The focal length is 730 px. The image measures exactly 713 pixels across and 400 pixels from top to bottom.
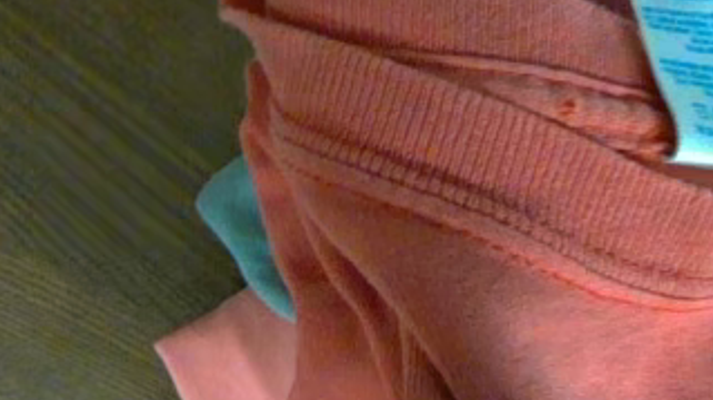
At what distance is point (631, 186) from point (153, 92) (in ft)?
0.61

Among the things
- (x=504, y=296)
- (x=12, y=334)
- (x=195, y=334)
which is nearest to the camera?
(x=504, y=296)

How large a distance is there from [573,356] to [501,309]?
0.047 feet

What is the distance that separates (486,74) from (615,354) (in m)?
0.05

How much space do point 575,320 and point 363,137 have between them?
4.5 cm

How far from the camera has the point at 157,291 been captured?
0.835 feet

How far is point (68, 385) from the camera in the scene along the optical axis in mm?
250

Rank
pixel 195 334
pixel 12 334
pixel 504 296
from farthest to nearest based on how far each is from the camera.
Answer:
pixel 12 334 → pixel 195 334 → pixel 504 296

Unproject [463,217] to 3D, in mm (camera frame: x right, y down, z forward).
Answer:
(17, 3, 113)

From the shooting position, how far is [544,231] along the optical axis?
0.369ft

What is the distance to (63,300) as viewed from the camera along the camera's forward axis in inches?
9.92

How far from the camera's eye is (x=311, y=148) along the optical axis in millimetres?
122

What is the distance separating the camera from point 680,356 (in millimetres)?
117

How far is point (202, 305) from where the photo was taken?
0.837 feet

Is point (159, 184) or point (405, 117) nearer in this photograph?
point (405, 117)

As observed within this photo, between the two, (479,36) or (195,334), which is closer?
(479,36)

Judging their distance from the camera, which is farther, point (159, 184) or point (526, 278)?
point (159, 184)

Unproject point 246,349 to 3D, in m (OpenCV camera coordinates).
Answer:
(-0.031, 0.044, 0.217)

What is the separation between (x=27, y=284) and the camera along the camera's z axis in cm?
25.1

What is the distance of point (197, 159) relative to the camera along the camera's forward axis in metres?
0.26

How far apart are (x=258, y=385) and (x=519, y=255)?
0.402 feet

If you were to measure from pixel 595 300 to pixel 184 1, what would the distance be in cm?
19.6

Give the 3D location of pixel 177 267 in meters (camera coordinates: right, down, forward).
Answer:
(-0.059, 0.023, 0.256)
